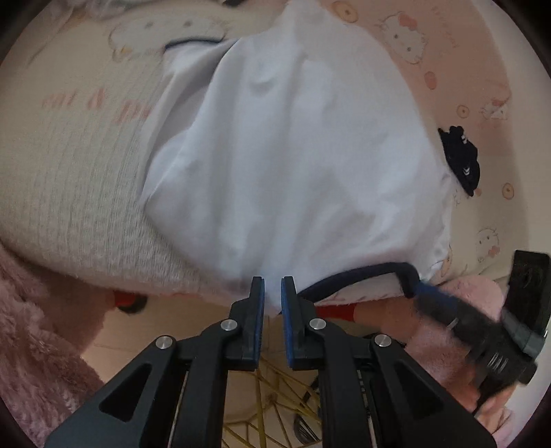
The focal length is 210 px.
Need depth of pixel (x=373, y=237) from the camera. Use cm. 14.6 cm
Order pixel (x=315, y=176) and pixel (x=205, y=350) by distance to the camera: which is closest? Pixel (x=205, y=350)
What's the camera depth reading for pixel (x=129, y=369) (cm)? 4.8 cm
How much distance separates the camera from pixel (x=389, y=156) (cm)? 18.3 cm
